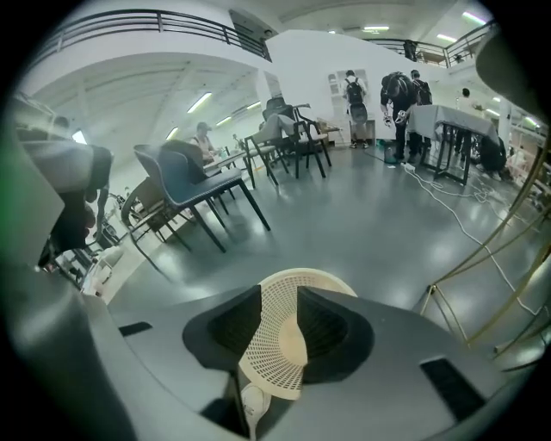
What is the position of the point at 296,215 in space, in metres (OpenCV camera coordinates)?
(0.149, -0.053, 1.016)

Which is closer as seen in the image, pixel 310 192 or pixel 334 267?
pixel 334 267

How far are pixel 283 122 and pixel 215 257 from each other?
155.7 cm

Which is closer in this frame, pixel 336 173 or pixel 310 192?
pixel 310 192

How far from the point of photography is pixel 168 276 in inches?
32.78

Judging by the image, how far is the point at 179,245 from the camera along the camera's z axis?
45.26 inches

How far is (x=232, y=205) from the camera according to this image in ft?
5.013

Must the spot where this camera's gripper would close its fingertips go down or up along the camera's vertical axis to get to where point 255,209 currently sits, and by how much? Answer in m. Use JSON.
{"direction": "up", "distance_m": 0.136}

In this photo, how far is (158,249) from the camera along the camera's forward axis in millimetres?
1216

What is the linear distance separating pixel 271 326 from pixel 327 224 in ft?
2.242

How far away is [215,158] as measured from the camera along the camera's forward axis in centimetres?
201.8

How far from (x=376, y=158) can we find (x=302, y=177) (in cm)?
136.7

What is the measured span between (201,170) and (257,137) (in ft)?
2.479

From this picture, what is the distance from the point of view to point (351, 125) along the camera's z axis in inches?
93.23

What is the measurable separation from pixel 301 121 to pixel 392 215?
1209 mm

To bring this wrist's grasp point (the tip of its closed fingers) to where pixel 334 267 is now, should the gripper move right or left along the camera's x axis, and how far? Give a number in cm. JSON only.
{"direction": "right", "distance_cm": 28.7}

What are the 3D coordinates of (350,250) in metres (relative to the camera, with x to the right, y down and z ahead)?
(0.393, 0.149, 0.640)

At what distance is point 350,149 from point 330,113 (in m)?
1.357

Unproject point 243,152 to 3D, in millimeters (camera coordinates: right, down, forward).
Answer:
(-654, -1318, 2246)

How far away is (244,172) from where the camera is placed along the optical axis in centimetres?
258.8

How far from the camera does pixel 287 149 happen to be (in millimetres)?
2548

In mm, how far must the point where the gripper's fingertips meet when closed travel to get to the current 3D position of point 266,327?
376

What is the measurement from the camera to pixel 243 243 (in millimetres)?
923

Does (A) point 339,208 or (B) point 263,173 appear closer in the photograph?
(A) point 339,208

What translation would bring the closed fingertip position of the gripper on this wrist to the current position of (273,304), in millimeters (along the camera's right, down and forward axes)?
(-7, 201, 257)

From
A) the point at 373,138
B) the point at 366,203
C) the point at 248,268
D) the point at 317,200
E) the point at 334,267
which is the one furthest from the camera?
the point at 373,138

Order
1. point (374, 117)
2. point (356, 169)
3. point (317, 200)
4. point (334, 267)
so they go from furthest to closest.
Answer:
point (374, 117)
point (356, 169)
point (317, 200)
point (334, 267)
